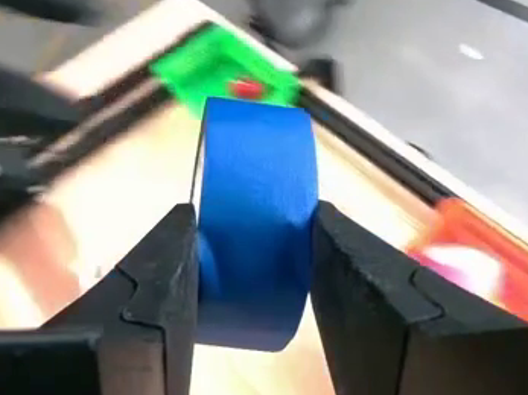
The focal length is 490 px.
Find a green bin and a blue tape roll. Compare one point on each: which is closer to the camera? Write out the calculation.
Green bin: pixel (224, 73), depth ~ 66.6 cm
Blue tape roll: pixel (254, 218), depth ~ 9.7 cm
Comparison: 9.7 < 66.6
Closer: blue tape roll
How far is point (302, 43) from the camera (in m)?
1.854
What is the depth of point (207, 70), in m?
0.665
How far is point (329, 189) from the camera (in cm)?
53.5
